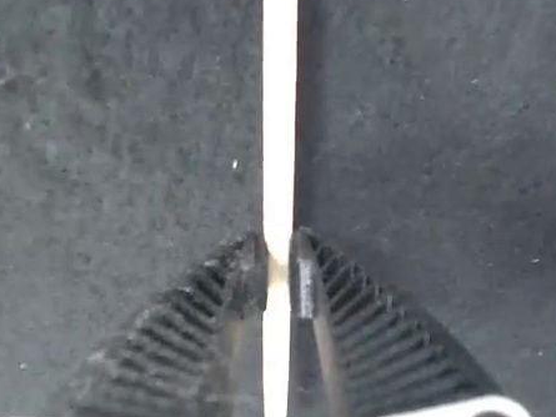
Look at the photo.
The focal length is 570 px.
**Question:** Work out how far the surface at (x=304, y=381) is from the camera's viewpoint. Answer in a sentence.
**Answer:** The surface at (x=304, y=381) has a depth from the camera of 154 mm.

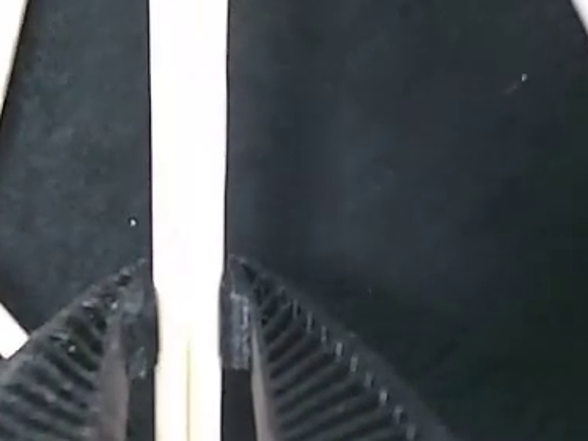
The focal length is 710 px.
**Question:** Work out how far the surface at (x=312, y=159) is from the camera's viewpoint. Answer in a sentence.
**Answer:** The surface at (x=312, y=159) has a depth from the camera of 145 mm.

